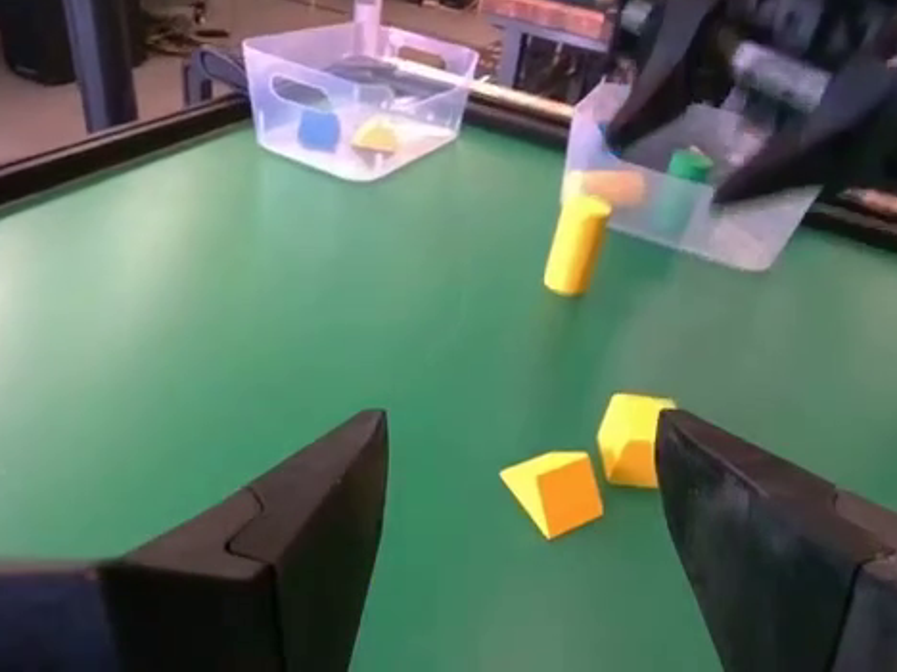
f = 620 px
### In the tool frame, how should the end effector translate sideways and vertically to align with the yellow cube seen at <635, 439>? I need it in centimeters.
6.1 cm to the right and 8.2 cm down

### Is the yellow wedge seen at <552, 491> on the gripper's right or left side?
right

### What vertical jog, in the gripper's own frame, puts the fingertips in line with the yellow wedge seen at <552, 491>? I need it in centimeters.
9.6 cm down

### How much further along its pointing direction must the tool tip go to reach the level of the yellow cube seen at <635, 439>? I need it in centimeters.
14.6 cm

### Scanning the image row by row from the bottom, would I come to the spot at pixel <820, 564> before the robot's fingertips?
yes

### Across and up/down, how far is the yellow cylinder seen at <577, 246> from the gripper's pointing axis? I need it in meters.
0.057 m to the right and 0.028 m down

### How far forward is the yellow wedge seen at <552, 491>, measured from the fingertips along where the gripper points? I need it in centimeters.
12.8 cm

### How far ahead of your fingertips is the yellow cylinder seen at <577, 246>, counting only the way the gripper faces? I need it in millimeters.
300 mm

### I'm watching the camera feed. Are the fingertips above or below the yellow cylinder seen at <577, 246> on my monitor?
below

